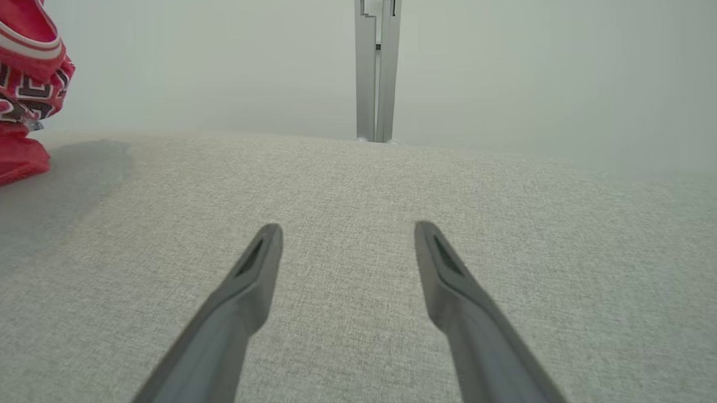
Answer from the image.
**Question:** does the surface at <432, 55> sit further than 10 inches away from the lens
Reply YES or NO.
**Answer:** YES

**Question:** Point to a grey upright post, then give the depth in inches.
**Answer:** <378, 53>, 24.2 inches

